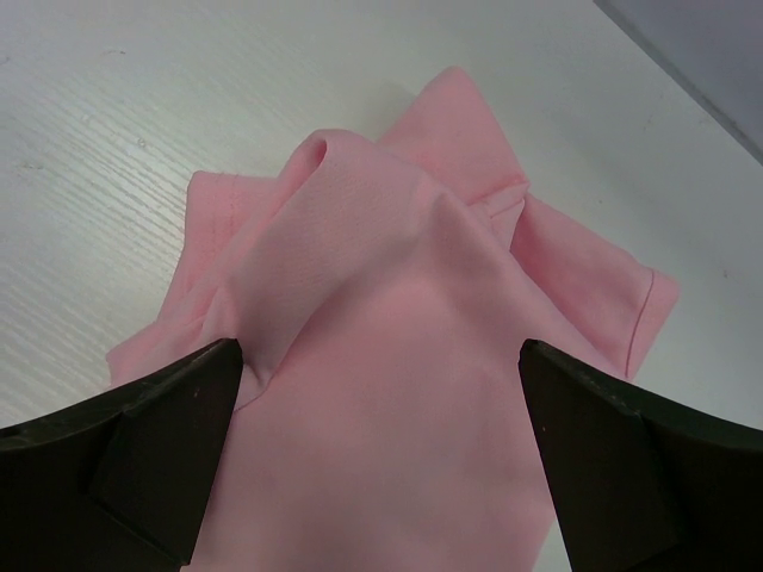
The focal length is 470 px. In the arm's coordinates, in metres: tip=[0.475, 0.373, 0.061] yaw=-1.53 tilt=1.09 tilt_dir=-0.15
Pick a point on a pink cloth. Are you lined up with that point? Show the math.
Pink cloth: pixel (379, 277)
Where the gripper would land if lowered straight down: (369, 351)
Error right in the image ≈ 0.000 m
Error up in the image ≈ 0.023 m
Image right, in the arm's axes = (cos(yaw), sin(yaw)) = (cos(-1.53), sin(-1.53)) = (0.041, -0.999)
Image up, in the arm's axes = (-sin(yaw), cos(yaw)) = (0.999, 0.041)
Move = error right × image right + error up × image up = 0.000 × (0.041, -0.999) + 0.023 × (0.999, 0.041) = (0.023, 0.001) m
New position = tip + move = (0.475, 0.373) + (0.023, 0.001) = (0.498, 0.374) m
Length of the move = √(0.023² + 0.001²) = 0.023 m
Lined up (within 0.02 m)? 0.023 ≥ 0.02, so no
